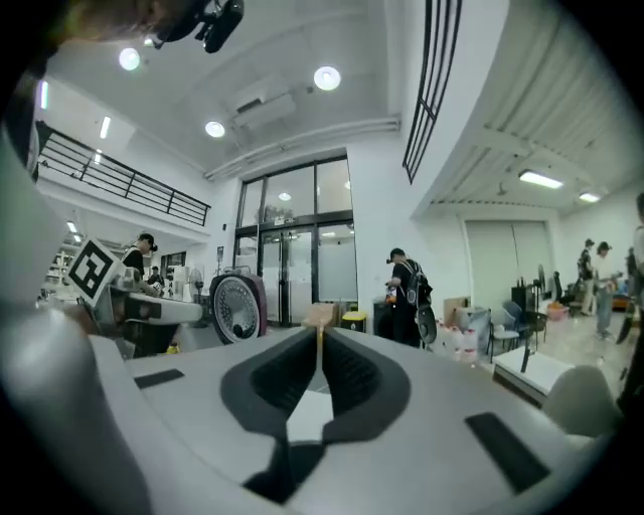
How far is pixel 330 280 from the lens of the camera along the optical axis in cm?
340.7

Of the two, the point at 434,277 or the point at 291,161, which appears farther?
the point at 291,161

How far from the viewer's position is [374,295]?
287.0 centimetres

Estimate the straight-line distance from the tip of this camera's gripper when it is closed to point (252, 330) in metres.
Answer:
0.426

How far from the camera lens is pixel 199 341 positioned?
2168mm

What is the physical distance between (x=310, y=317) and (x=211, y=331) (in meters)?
2.363

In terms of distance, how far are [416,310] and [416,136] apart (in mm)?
2854

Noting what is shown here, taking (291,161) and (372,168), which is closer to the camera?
(372,168)

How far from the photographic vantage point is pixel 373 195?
3152mm

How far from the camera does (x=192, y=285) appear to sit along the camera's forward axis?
137.20 inches

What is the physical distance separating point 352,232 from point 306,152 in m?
2.574

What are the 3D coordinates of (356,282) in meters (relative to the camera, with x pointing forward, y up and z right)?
(3.224, -0.606, 0.733)

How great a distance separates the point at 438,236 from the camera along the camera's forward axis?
262.6cm

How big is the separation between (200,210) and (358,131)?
535.5 cm

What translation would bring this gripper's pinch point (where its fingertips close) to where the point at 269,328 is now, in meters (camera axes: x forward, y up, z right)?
(3.334, -1.787, -1.320)

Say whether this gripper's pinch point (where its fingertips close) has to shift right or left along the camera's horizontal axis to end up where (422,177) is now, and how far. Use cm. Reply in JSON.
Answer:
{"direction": "right", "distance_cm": 156.4}

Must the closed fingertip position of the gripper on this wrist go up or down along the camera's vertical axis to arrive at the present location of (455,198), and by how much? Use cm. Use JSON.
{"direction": "up", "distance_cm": 115.4}

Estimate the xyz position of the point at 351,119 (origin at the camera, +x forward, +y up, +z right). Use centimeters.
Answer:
(319.9, 356.0, 75.9)

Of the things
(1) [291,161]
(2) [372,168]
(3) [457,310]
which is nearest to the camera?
(3) [457,310]

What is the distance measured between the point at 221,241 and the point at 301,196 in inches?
107.44

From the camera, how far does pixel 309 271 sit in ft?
11.738

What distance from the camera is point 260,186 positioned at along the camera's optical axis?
447.7 centimetres

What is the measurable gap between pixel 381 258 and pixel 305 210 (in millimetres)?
2221

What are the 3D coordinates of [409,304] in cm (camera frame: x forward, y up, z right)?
(170.2, -62.5, 107.3)

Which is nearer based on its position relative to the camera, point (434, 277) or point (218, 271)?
point (434, 277)

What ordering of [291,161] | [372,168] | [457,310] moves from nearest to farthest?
[457,310], [372,168], [291,161]

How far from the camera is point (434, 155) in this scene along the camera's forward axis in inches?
58.46
